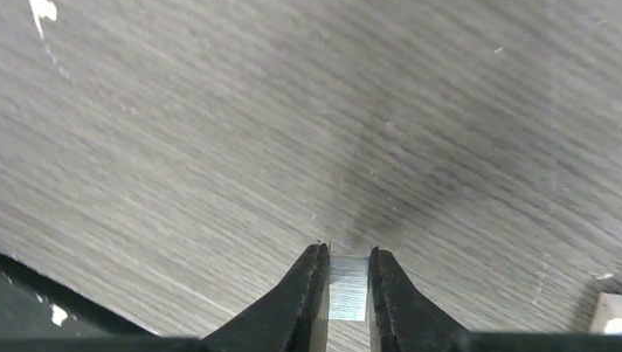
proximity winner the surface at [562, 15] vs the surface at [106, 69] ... the surface at [562, 15]
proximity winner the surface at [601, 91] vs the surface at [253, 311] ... the surface at [253, 311]
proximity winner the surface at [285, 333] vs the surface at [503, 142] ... the surface at [285, 333]
